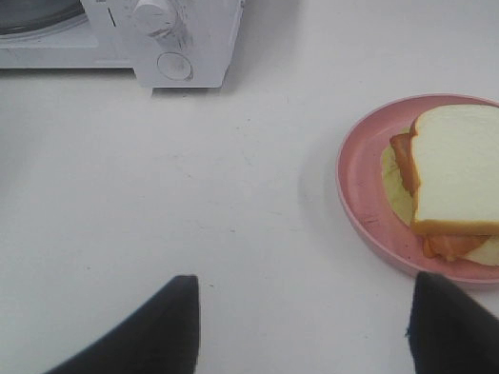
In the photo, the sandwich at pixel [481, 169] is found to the right of the gripper.
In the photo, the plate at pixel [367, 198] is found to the right of the gripper.
